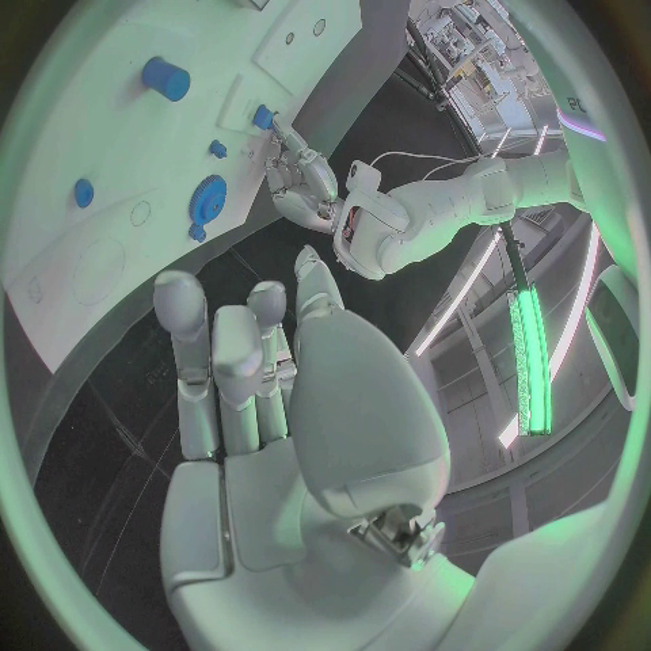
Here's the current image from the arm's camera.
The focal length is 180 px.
The 3D distance between point (423, 366) and point (436, 270) comes to 176 centimeters.
Straight-line distance, point (460, 407) to point (168, 202): 287 centimeters.
Point (465, 414) is more remote from the camera than point (383, 126) by 127 centimeters.
Seen from the camera, point (460, 407) lies at a depth of 191 centimeters.
Along the camera's viewing axis, point (423, 366) is 233 centimeters out.
Point (436, 270) sits 94 centimeters from the camera.
In this photo, of point (193, 224) and point (168, 202), the one closer to the camera is point (168, 202).
